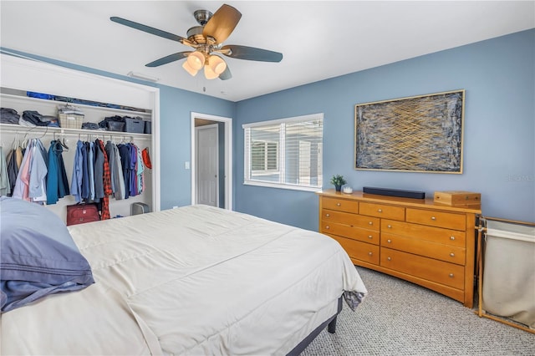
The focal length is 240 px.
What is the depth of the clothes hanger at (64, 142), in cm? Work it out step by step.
Edges: (61, 133), (67, 151)
Physical span: about 24.3 cm
Apparent span = sqrt((67 - 61)^2 + (151 - 133)^2) = 19 px
Distance from the camera = focal length * physical span / apparent span = 240 * 24.3 / 19 = 306.9 cm
